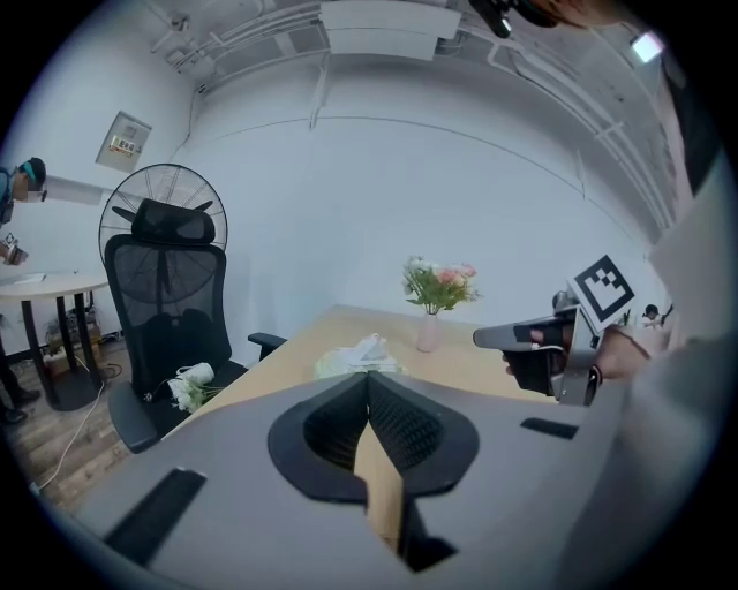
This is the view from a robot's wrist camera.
Prompt: Work out whether the point at (x=511, y=274) or the point at (x=390, y=383) is the more distant one. Reply in plain English.
Response: Looking at the point at (x=511, y=274) and the point at (x=390, y=383), the one further back is the point at (x=511, y=274).

Prompt: I want to know how far the point at (x=522, y=292) is from the camera. Reply in plain English.
Response: Seen from the camera, the point at (x=522, y=292) lies at a depth of 100.7 cm.

Prompt: Need depth of the point at (x=272, y=197) from the camera. Reply in plain English.
Response: The point at (x=272, y=197) is at a depth of 105.5 cm.

Prompt: How far off is the point at (x=364, y=275) from whoever took this picture? Reply in plain English.
Response: The point at (x=364, y=275) appears at a camera distance of 105.4 cm.

